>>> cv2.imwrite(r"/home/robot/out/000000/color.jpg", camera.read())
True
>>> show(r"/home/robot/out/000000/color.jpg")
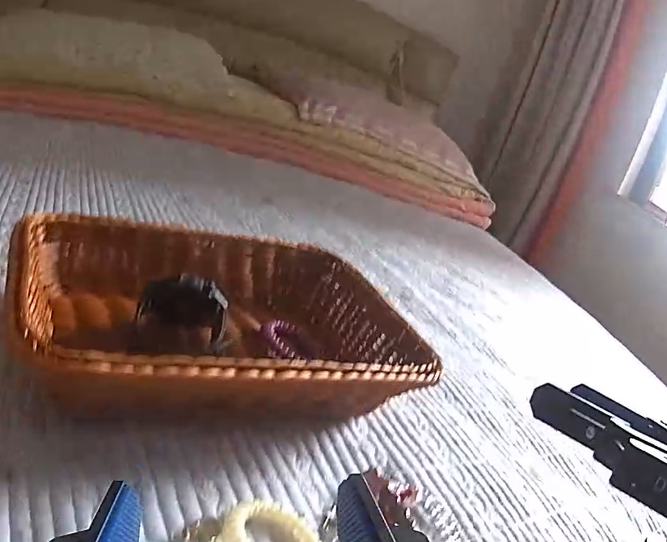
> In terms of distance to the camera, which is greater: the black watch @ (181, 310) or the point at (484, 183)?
point at (484, 183)
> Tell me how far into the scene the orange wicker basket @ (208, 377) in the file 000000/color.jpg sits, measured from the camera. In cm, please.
23.3
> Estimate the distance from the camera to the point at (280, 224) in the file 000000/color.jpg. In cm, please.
73.3
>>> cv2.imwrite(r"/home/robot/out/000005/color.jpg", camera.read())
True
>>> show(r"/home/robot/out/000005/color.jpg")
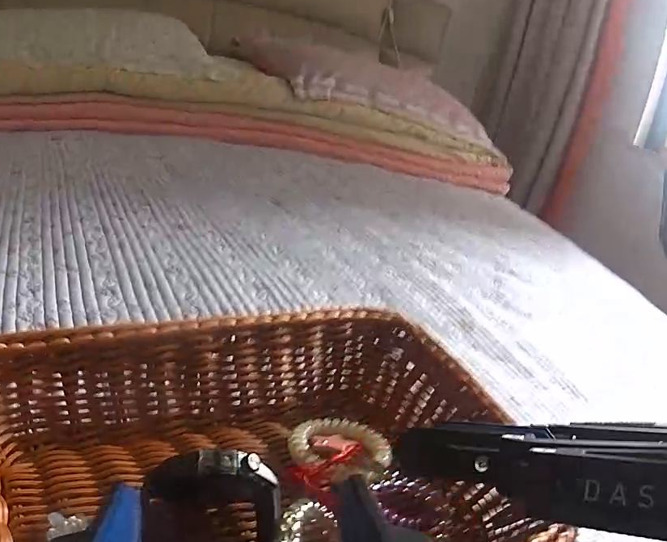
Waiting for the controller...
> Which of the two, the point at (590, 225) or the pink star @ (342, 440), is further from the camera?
point at (590, 225)
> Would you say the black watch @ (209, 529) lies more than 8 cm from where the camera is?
yes
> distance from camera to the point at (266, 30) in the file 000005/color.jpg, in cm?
148.7
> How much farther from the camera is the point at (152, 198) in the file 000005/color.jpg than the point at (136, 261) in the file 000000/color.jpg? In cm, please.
22.9
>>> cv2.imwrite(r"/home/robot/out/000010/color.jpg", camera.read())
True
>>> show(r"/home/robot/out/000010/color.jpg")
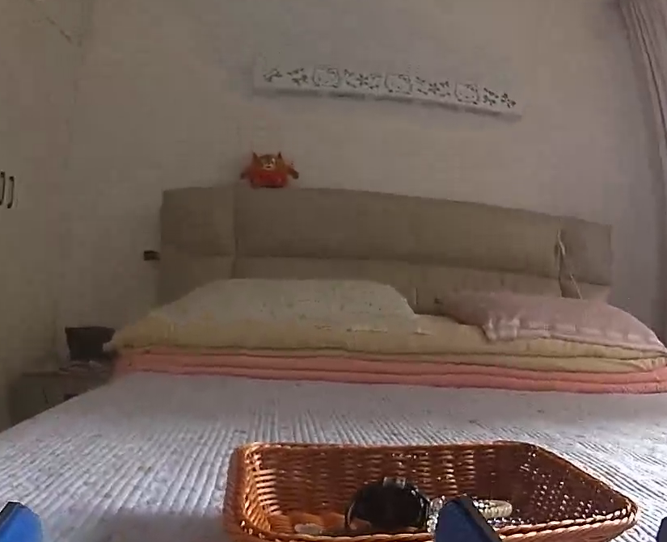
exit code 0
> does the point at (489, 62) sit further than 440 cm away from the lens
no
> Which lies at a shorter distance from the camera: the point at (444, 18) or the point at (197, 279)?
point at (197, 279)
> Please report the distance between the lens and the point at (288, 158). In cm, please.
200.2
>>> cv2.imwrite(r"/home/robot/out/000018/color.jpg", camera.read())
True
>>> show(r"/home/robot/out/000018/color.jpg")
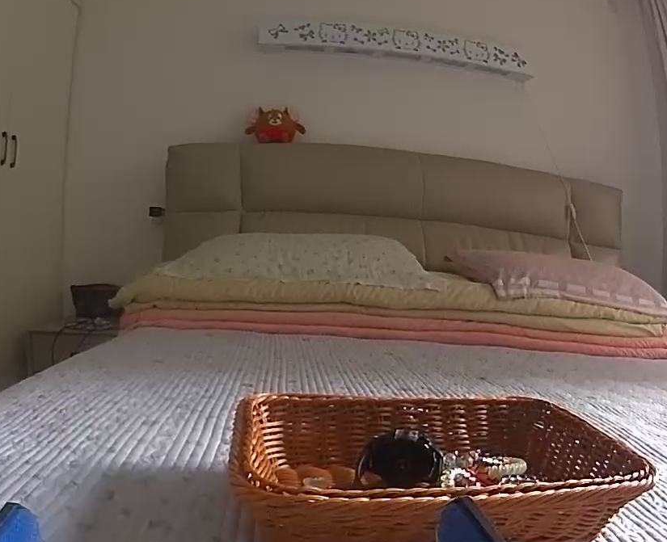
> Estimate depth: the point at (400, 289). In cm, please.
124.1
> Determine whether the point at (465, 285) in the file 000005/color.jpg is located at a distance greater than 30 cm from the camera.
yes
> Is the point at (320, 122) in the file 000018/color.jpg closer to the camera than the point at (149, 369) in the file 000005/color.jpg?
no
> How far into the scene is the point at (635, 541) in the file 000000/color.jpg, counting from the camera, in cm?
36.7
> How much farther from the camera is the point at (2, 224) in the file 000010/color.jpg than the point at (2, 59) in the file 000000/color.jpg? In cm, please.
60.3
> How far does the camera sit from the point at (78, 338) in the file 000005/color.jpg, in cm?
21.1
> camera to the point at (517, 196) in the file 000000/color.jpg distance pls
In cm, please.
212.5
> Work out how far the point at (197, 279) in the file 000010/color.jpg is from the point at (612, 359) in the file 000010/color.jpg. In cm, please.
143.1
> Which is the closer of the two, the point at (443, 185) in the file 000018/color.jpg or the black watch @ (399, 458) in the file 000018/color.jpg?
black watch @ (399, 458) in the file 000018/color.jpg
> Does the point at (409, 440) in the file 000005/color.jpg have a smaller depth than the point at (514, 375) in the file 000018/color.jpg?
yes
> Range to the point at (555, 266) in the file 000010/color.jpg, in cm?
190.2
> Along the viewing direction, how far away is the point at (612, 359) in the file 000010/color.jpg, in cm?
130.2
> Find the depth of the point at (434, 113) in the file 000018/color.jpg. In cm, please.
197.3
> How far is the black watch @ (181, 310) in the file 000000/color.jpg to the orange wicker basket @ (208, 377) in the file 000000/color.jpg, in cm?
9.1
